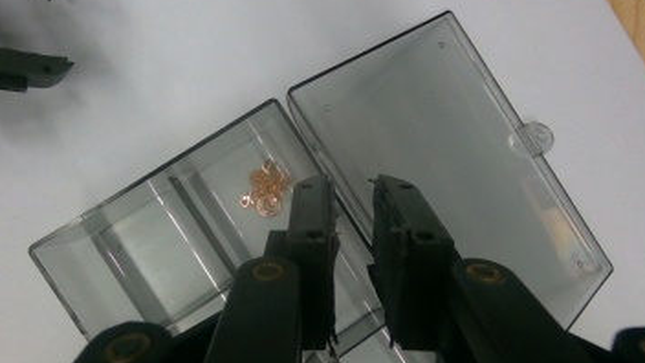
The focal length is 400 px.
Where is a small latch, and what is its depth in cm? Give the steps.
Position in the image: (535, 134)
Opposite edges: (529, 124), (545, 152)
Size in pixels = sqrt((545 - 529)^2 + (152 - 124)^2) = 32 px
True size ≈ 2.0 cm
Depth = focal length * true size / size in pixels = 400 * 2.0 / 32 = 25.0 cm
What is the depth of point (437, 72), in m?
0.235
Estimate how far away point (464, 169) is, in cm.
23.4
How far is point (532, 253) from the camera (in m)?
0.237
